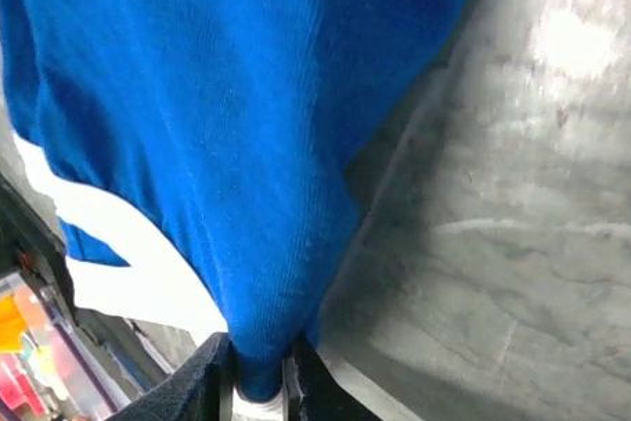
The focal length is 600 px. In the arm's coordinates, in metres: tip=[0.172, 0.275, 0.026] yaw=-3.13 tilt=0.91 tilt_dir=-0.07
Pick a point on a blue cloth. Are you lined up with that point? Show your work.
Blue cloth: at (213, 63)
Where the gripper would land, going straight down: (306, 318)
Offset right in the image: about -0.009 m
Offset up in the image: about 0.072 m
Image right, in the arm's axes = (cos(yaw), sin(yaw)) = (cos(-3.13), sin(-3.13)) = (-1.000, -0.012)
Image up, in the arm's axes = (-sin(yaw), cos(yaw)) = (0.012, -1.000)
Move = offset right * image right + offset up * image up = -0.009 * (-1.000, -0.012) + 0.072 * (0.012, -1.000) = (0.010, -0.072) m
New position = tip + move = (0.172, 0.275) + (0.010, -0.072) = (0.182, 0.203) m
Distance to move = sqrt(0.010^2 + (-0.072)^2) = 0.073 m
Lined up (within 0.02 m)? 0.073 >= 0.02, so no
